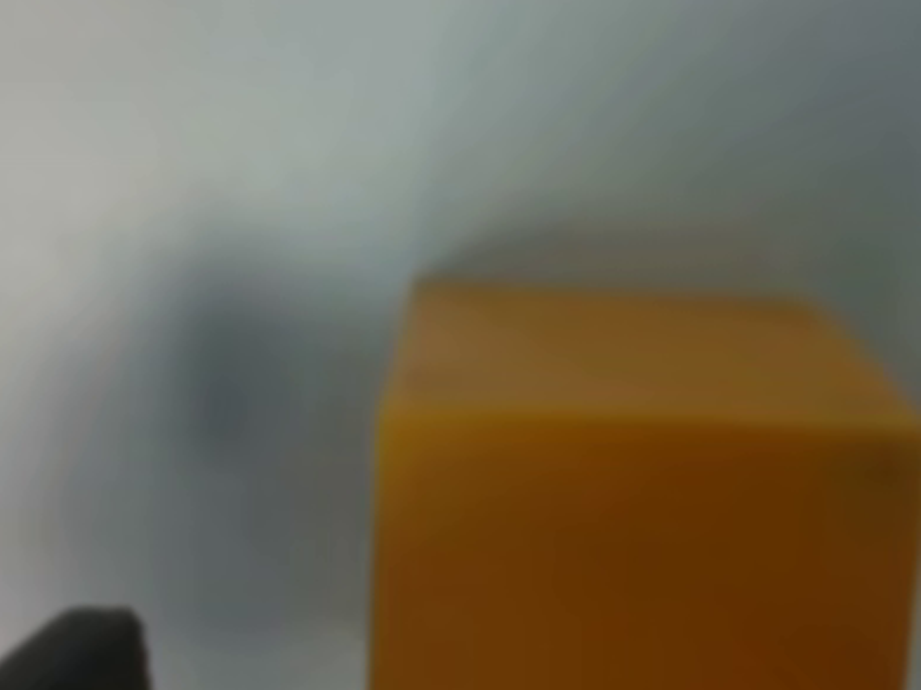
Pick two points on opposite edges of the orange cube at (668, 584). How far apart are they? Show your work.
Actual size ≈ 4.0 cm
Edge pixels: (376, 573), (913, 595)
Size in the image = √((913 − 376)² + (595 − 573)²) = 537 px
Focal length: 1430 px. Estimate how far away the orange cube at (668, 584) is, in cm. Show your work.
Depth = focal length × actual size / size in the image = 1430 × 4.0 / 537 = 10.7 cm
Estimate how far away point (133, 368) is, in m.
0.142
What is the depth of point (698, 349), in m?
0.125
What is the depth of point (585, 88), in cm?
14.1
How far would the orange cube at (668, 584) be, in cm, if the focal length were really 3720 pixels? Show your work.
Depth = focal length × actual size / size in the image = 3720 × 4.0 / 537 = 27.7 cm
